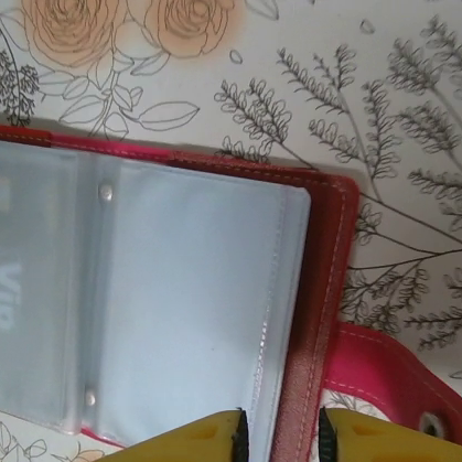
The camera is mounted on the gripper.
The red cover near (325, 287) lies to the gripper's right.
